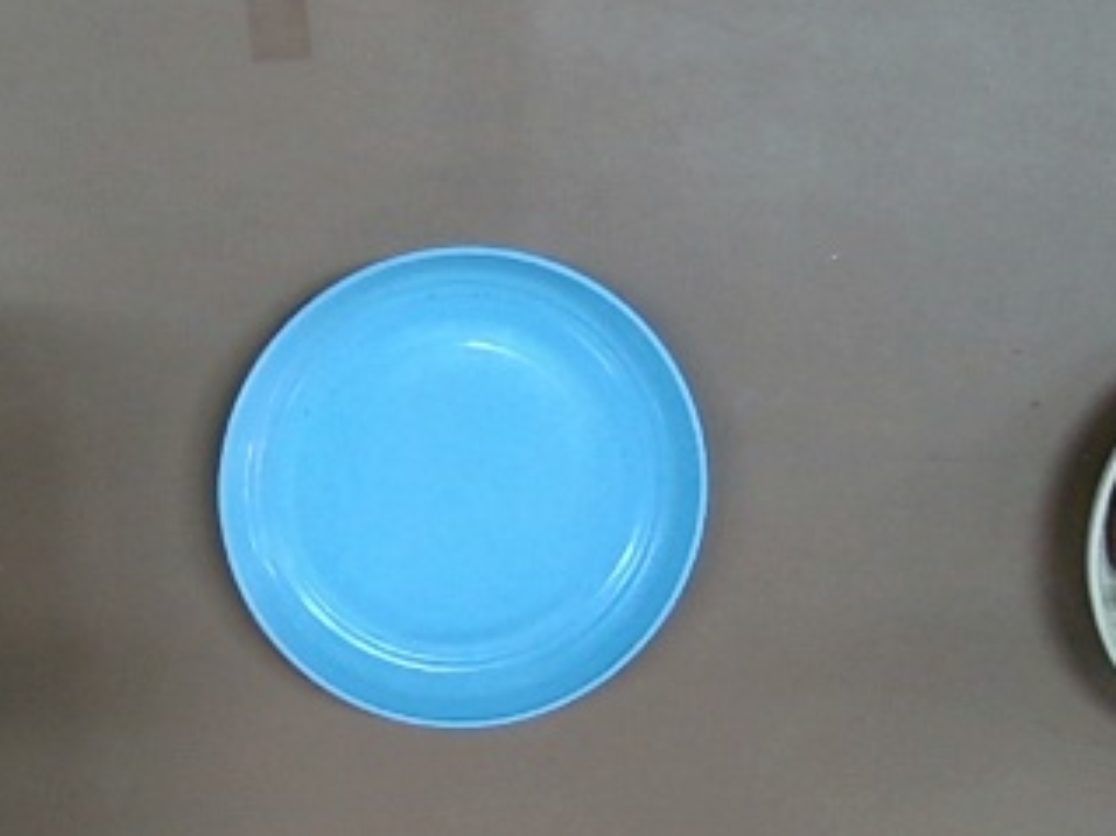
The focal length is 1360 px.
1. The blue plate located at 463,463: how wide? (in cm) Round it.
Best guess: 20 cm.
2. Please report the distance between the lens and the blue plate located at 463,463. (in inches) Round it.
I'd estimate 22 in.
